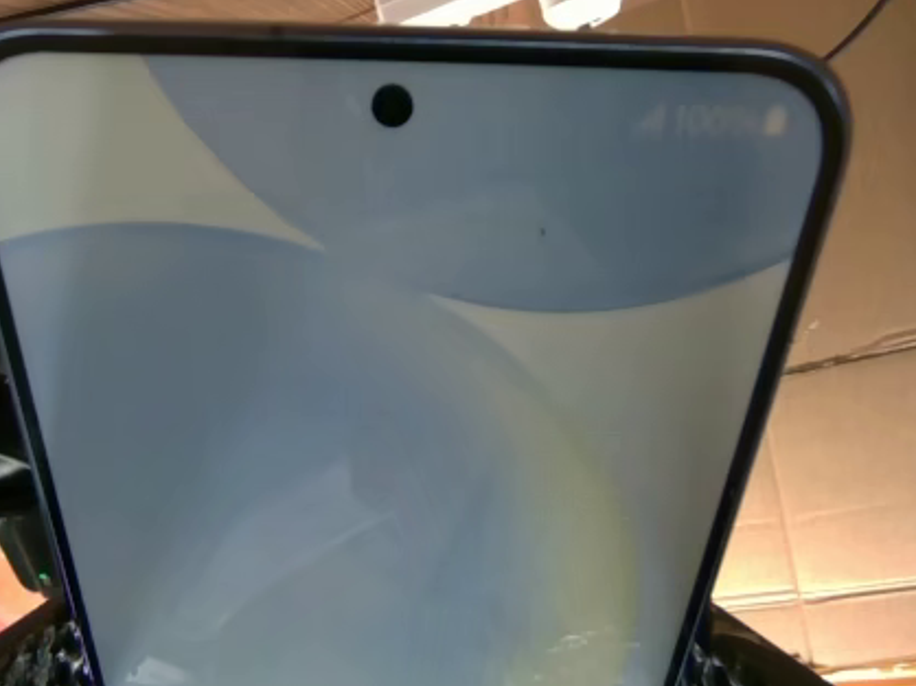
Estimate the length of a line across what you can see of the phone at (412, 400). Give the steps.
Actual span ≈ 7.2 cm
Edge pixels: (17, 396), (766, 405)
Span in pixels = √((766 - 17)² + (405 - 396)²) = 749 px
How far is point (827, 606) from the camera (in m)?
0.918
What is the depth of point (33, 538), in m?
0.417
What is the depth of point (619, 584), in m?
0.079
